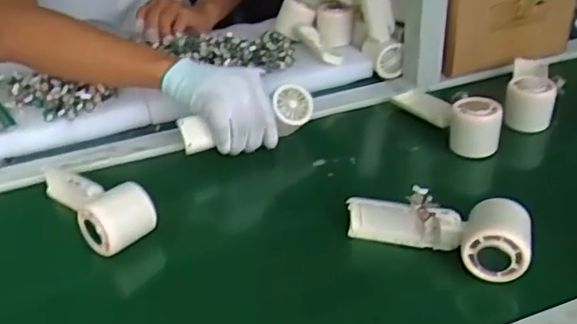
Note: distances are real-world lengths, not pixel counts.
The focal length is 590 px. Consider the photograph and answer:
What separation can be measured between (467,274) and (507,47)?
1.396 feet

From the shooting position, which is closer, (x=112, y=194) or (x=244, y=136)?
(x=112, y=194)

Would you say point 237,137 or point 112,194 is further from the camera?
point 237,137

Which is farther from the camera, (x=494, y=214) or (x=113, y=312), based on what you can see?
(x=113, y=312)

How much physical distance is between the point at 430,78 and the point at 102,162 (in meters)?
0.450

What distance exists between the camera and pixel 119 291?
1.910ft

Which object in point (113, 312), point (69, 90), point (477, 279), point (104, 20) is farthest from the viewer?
point (104, 20)

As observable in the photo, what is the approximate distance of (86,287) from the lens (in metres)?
0.584

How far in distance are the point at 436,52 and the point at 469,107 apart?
0.154 m

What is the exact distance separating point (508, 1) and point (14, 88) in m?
0.670

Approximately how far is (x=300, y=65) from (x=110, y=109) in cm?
26.0

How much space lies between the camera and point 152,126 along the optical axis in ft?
2.535

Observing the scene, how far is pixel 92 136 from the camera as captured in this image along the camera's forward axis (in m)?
0.734

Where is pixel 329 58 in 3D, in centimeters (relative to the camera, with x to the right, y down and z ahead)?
(5.7, -14.4, 82.4)

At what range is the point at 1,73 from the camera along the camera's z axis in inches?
32.83

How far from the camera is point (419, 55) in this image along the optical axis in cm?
80.1

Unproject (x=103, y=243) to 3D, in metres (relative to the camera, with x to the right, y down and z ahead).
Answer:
(-0.174, 0.077, 0.556)

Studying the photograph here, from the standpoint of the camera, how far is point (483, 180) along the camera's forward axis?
0.694m

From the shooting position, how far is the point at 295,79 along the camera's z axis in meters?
0.790

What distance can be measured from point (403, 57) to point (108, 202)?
466 millimetres

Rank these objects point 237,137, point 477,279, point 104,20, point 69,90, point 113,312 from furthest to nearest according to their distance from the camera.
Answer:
point 104,20 → point 69,90 → point 237,137 → point 113,312 → point 477,279

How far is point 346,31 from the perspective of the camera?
2.892 feet

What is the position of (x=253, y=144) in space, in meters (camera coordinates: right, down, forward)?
(-0.041, -0.020, 0.689)
